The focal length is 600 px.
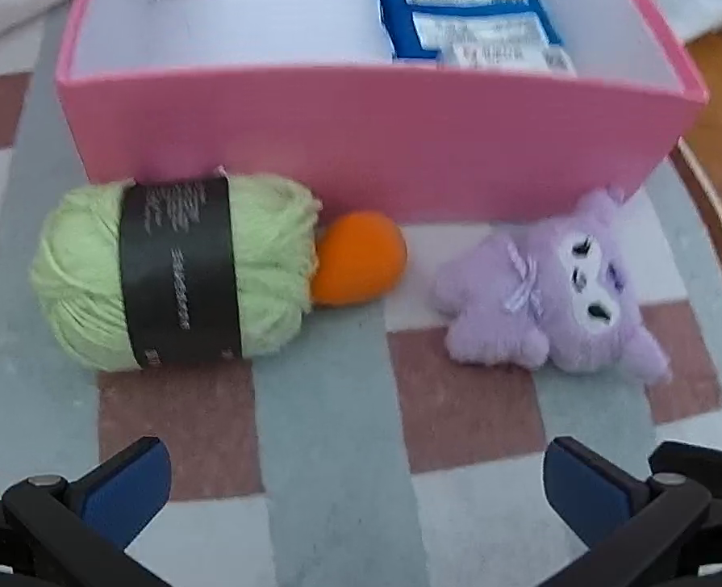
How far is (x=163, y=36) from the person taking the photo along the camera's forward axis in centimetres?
35.2

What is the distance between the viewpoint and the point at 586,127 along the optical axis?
0.251 m

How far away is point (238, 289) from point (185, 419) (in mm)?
74

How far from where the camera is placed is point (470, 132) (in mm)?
248

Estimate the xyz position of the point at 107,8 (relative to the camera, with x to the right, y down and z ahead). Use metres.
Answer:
(-0.124, -0.141, 0.254)

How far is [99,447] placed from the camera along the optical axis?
23.9 cm

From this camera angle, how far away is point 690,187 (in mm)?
364

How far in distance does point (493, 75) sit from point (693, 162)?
245 millimetres

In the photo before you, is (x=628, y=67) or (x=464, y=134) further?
(x=628, y=67)

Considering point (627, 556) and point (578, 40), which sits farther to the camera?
point (578, 40)

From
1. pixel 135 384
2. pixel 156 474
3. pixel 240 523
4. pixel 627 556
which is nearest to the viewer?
pixel 627 556

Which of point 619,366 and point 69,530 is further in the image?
point 619,366

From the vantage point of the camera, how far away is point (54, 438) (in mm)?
237

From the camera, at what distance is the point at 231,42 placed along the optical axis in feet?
1.166

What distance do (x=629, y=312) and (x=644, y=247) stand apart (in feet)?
0.276

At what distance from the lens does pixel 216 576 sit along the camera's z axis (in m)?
0.222

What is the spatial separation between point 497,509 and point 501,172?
0.511 ft

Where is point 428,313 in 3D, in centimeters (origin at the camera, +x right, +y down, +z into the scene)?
(3.3, 1.0, 29.2)

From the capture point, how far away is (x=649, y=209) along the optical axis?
347 millimetres

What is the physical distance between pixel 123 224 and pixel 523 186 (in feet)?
0.620

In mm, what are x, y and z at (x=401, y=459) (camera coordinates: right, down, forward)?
(18, 73, 257)

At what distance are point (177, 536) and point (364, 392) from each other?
10.4cm

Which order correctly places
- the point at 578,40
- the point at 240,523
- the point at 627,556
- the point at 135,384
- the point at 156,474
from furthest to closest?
the point at 578,40
the point at 135,384
the point at 240,523
the point at 156,474
the point at 627,556
